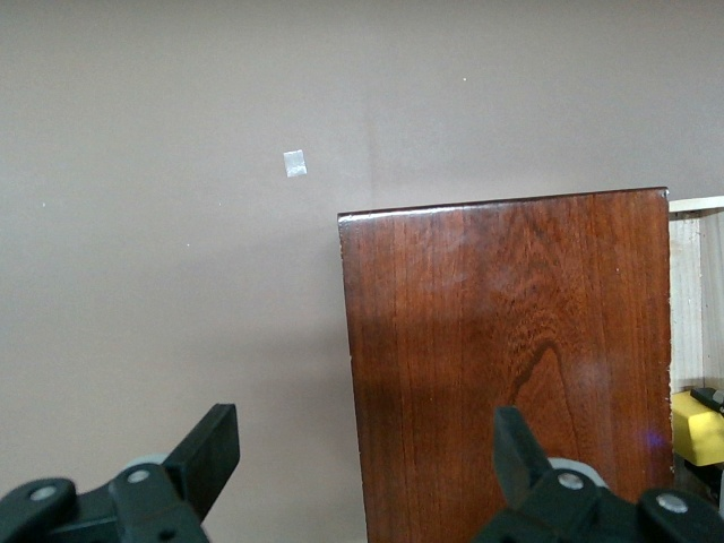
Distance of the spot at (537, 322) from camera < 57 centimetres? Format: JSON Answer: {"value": true}
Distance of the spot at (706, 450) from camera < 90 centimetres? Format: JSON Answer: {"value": true}
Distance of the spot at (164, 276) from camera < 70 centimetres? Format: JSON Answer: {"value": true}
